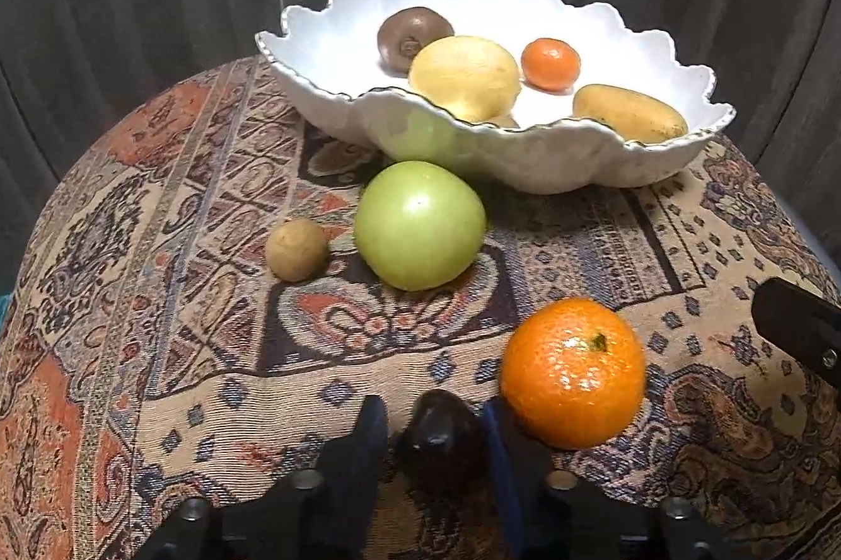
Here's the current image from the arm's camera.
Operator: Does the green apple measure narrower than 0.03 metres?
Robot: No
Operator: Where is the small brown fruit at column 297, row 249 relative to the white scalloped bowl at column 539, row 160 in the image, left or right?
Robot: Left
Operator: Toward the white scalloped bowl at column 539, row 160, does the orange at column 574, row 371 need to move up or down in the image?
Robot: Up
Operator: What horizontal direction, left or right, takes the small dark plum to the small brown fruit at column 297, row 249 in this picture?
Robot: Left
